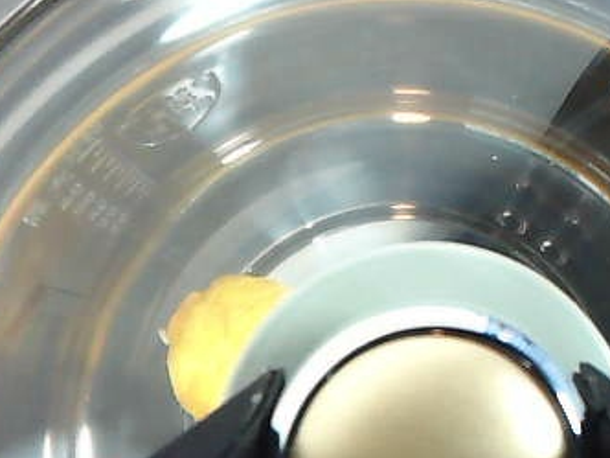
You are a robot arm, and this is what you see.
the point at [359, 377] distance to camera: 4.2 inches.
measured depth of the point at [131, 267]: 8.2 inches.
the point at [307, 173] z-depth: 8.2 inches.
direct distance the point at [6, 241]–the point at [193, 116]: 1.9 inches.
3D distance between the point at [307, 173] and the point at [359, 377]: 4.2 inches.
